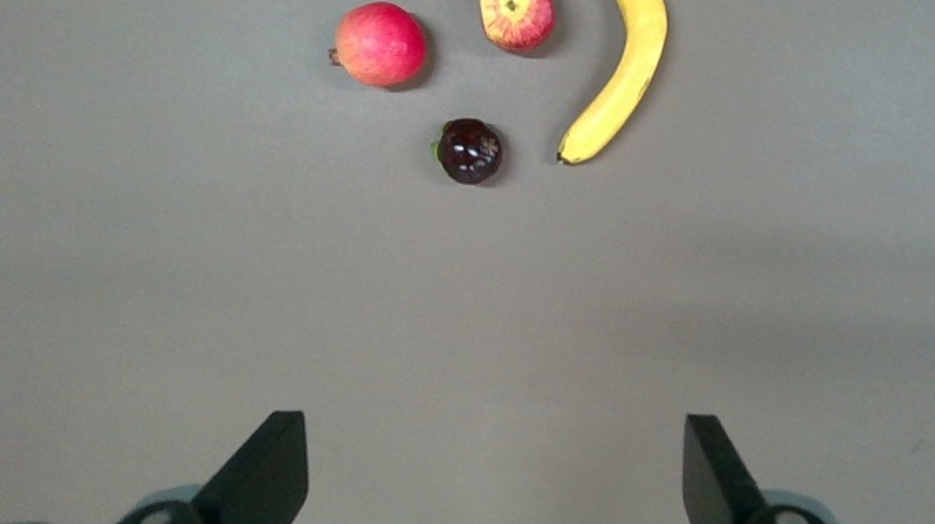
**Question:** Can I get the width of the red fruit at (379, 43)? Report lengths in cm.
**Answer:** Approximately 7.9 cm

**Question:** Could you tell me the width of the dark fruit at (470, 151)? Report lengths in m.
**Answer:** Approximately 0.059 m

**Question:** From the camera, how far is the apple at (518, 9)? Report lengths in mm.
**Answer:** Approximately 549 mm

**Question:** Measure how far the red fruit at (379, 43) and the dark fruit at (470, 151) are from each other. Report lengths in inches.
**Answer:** Approximately 4.8 in

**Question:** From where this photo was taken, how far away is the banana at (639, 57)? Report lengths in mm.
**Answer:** Approximately 570 mm

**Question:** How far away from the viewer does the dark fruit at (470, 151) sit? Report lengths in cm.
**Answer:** Approximately 57.7 cm

